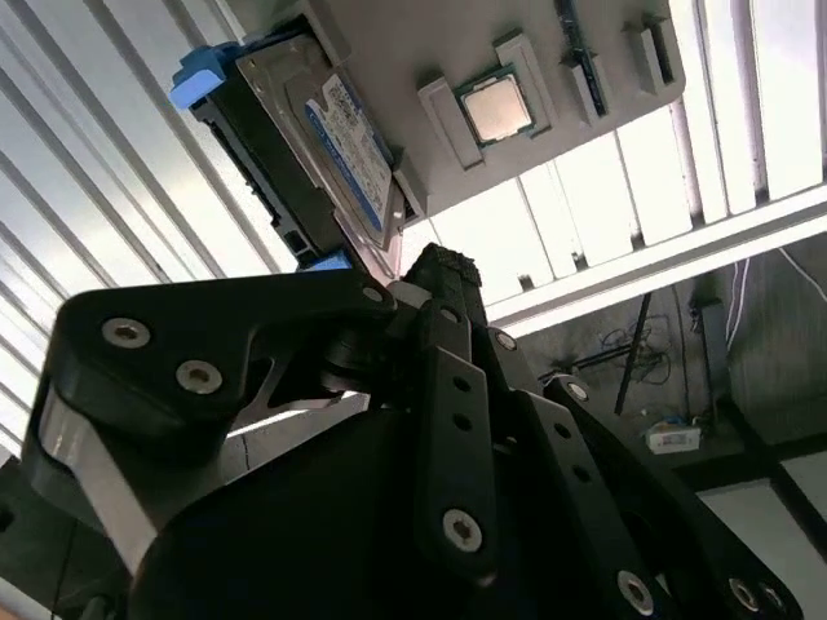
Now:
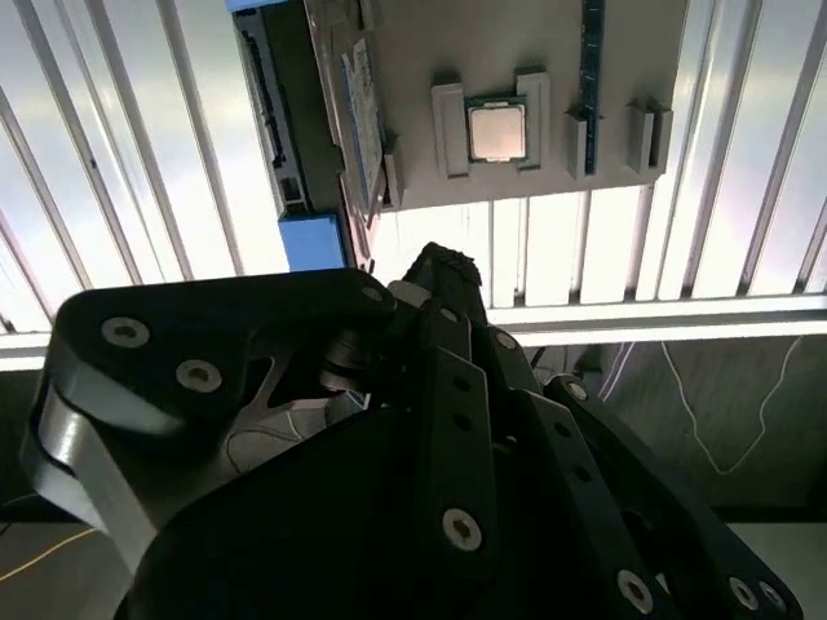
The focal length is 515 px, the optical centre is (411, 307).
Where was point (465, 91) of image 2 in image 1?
[451, 82]
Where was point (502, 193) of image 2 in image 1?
[523, 165]
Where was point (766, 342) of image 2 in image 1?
out of view
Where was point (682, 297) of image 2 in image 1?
[759, 203]
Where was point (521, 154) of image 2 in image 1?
[527, 121]
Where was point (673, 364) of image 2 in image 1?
[802, 268]
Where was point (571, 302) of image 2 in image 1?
[636, 248]
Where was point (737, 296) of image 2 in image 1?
[823, 181]
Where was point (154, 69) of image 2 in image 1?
[177, 169]
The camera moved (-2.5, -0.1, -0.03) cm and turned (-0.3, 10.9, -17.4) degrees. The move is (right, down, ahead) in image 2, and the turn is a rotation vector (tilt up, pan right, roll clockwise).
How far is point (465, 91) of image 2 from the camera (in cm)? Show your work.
In image 1: (451, 82)
Lens distortion: small
With the camera's turn undone = (451, 82) rotated by (0.3, -10.9, 17.4) degrees = (420, 88)
Parallax in x = 420 − 465 = -45 px
Pixels from centre = 420 − 411 = 9 px
Depth = (focal length × move right − pixels from centre × move ahead) ÷ parallax = (515 × (-2.5) − 9 × (-0.03)) ÷ (-45) = (-1287.5 − (-0.27)) ÷ (-45) = -1287.23 ÷ (-45) = 28.6 cm
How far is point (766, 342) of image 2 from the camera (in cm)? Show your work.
In image 1: out of view, so can't triangulate
Estimated depth ≈ 140.7 cm
